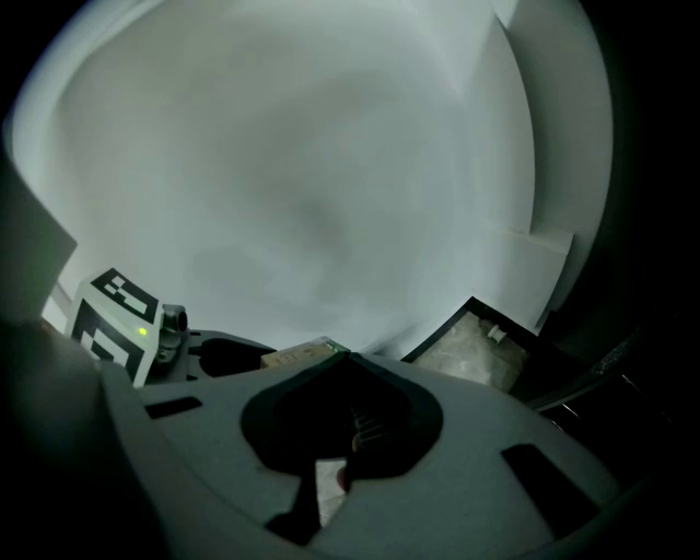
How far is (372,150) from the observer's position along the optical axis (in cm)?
21.3

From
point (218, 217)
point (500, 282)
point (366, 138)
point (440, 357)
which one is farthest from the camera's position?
point (440, 357)

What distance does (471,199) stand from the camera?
339mm

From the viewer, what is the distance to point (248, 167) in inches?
6.48

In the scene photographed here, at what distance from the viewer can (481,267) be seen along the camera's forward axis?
17.41 inches

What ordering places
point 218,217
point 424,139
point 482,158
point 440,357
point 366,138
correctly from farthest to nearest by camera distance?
1. point 440,357
2. point 482,158
3. point 424,139
4. point 366,138
5. point 218,217

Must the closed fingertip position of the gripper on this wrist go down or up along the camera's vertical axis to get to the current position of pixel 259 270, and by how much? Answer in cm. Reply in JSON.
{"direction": "up", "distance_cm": 5.9}

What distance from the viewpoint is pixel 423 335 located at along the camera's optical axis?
0.490 metres

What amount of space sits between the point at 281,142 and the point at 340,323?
31.6cm

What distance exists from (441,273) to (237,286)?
443mm

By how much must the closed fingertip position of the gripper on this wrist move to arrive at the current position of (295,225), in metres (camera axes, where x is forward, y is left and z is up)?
(0.113, 0.069, 0.122)

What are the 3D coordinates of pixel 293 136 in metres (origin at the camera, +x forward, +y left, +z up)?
(0.168, 0.072, 0.178)

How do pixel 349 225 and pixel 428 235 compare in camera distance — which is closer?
pixel 349 225

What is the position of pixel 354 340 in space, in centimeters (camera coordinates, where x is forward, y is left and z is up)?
(36.4, -1.1, -15.1)

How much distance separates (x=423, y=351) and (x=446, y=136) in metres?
0.645

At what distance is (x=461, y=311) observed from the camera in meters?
0.561

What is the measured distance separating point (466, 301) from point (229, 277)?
69.2 centimetres

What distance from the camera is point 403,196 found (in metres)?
0.265

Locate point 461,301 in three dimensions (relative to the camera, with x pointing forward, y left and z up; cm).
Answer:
(51.1, -38.7, -9.2)

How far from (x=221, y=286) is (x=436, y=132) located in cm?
45.6

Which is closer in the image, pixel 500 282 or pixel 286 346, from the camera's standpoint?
pixel 286 346

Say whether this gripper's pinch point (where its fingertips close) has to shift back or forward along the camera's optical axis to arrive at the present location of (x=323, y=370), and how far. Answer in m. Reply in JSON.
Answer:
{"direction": "back", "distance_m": 0.026}

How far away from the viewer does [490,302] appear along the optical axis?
18.28 inches

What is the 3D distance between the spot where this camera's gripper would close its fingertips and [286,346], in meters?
0.238

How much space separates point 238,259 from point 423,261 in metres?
0.353

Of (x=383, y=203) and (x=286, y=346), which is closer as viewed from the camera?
(x=383, y=203)

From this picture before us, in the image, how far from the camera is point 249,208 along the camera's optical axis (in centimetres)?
18.6
